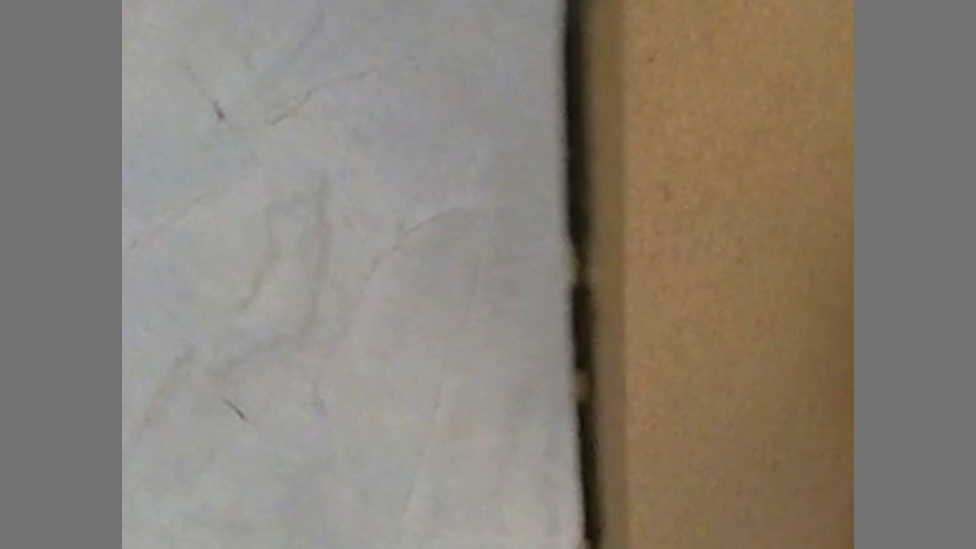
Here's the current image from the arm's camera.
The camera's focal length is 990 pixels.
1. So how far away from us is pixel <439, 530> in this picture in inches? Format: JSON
{"estimate_in": 14.1}
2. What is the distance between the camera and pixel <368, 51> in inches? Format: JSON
{"estimate_in": 13.4}
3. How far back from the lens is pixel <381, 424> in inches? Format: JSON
{"estimate_in": 14.3}
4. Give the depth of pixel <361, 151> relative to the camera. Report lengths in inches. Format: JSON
{"estimate_in": 13.7}
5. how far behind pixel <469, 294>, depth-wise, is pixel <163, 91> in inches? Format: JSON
{"estimate_in": 2.1}
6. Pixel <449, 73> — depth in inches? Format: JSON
{"estimate_in": 12.8}
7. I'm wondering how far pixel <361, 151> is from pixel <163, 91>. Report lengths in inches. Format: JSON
{"estimate_in": 3.5}
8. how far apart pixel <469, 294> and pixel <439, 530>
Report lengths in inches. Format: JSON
{"estimate_in": 3.6}
